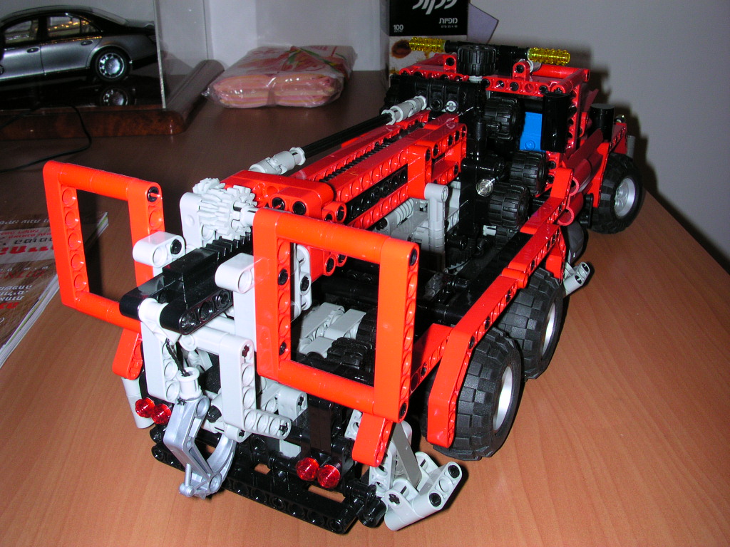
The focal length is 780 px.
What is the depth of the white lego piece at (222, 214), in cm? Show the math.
Opposite edges: (180, 210), (256, 210)
Physical span ≈ 2.5 cm
Span in pixels = 256 - 180 = 76 px
Depth = focal length · physical span / span in pixels = 780 · 2.5 / 76 = 25.7 cm
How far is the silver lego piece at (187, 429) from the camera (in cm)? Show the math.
Opposite edges: (179, 377), (217, 491)
Physical span ≈ 4.1 cm
Span in pixels = √((217 - 179)² + (491 - 377)²) = 120 px
Depth = focal length · physical span / span in pixels = 780 · 4.1 / 120 = 26.6 cm
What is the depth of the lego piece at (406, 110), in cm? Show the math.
Opposite edges: (382, 114), (424, 96)
Physical span ≈ 2.3 cm
Span in pixels = √((424 - 382)² + (114 - 96)²) = 46 px
Depth = focal length · physical span / span in pixels = 780 · 2.3 / 46 = 39.0 cm
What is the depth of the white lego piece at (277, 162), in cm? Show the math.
Opposite edges: (251, 171), (303, 149)
Physical span ≈ 2.2 cm
Span in pixels = √((303 - 251)² + (171 - 149)²) = 56 px
Depth = focal length · physical span / span in pixels = 780 · 2.2 / 56 = 30.6 cm
